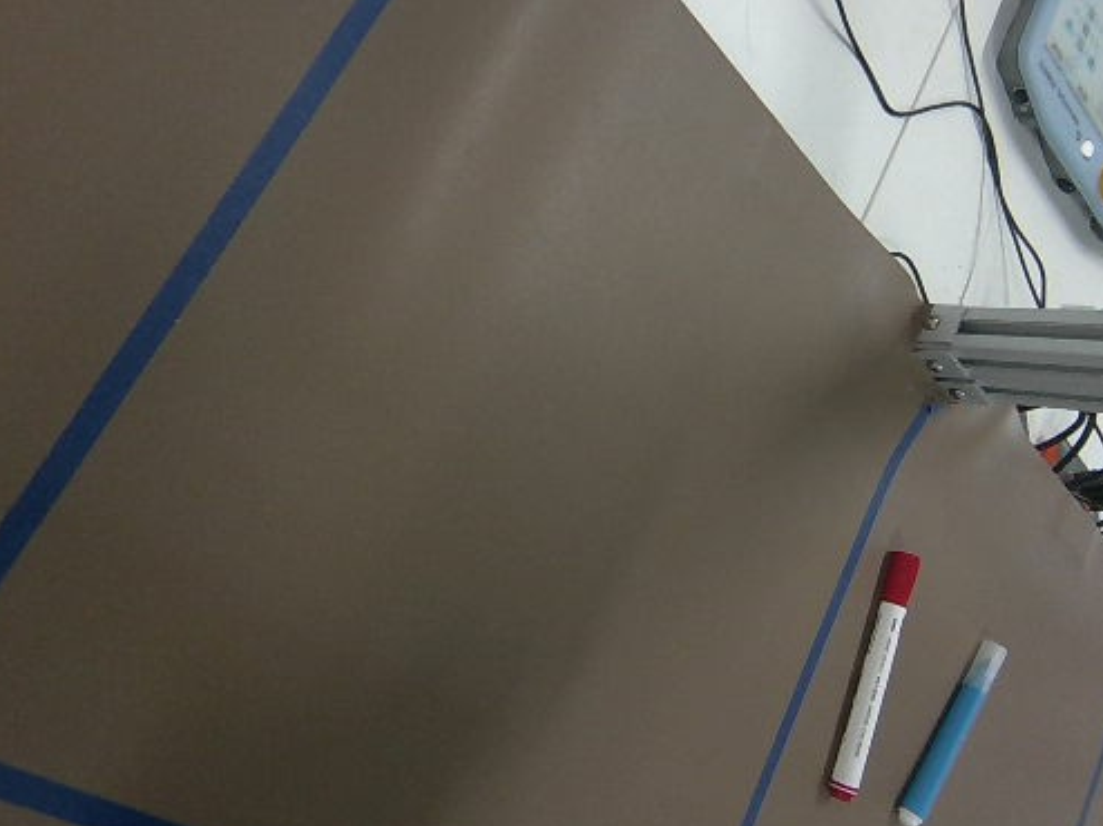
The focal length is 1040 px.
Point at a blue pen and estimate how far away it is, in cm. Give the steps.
Pixel: (932, 773)
Endpoints: (906, 824), (996, 644)
Size in pixels = √((996 − 906)² + (824 − 644)²) = 201 px
True size ≈ 13.3 cm
Depth = focal length × true size / size in pixels = 1040 × 13.3 / 201 = 68.8 cm
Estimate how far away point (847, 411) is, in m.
0.578
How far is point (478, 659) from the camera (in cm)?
43.1
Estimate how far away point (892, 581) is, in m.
0.608
